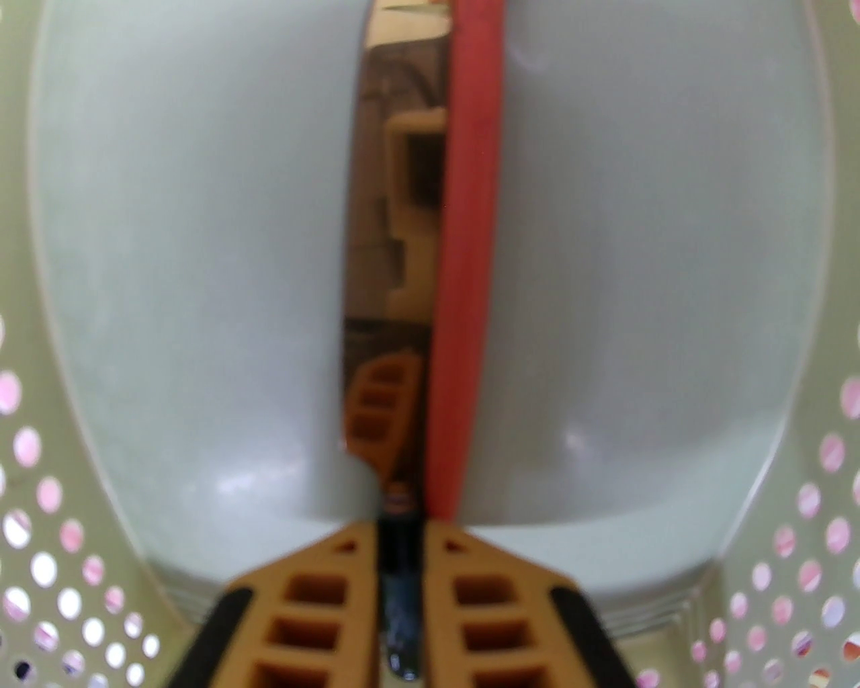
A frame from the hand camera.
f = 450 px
Q1. The knife near (394, 235) — how much sideways and how much up or down to line up, in mm? Answer in a sentence.
A1. That's 4 millimetres to the left and 65 millimetres up.

Q2. How far does the hand have to reach forward to get level with the knife near (394, 235), in mm? Tell me briefly.
A2. Around 11 millimetres forward.

Q3. Compute the depth of the red-orange spoon near (467, 269) in camera coordinates. (Unit: mm) Tell me briefly.
A3. Depth: 68 millimetres.

